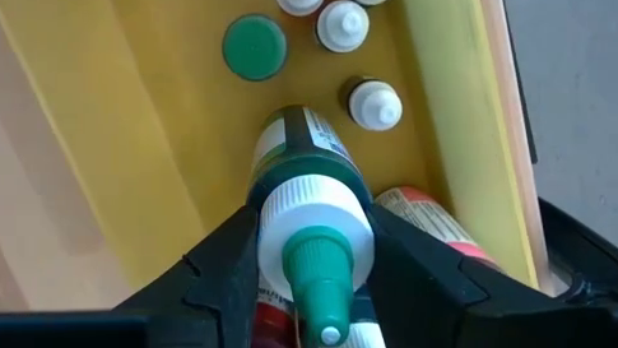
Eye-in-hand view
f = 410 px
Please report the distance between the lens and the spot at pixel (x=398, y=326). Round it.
Roughly 9 centimetres.
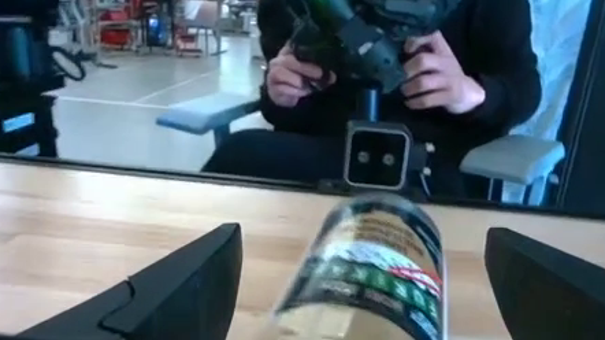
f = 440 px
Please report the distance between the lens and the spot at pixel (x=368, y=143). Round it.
Roughly 31 centimetres.
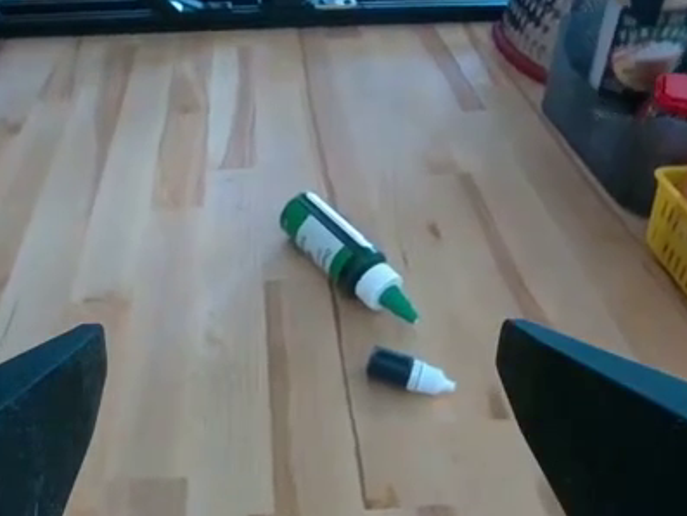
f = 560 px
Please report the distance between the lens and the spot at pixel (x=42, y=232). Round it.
Roughly 39 centimetres.
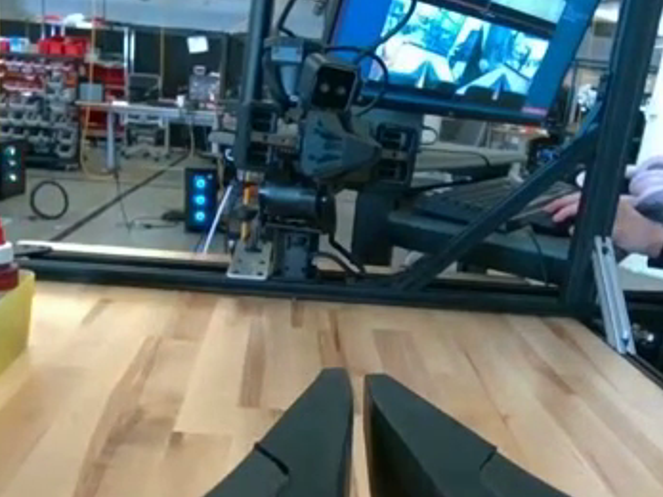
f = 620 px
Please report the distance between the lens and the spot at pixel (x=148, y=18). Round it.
Roughly 382 centimetres.
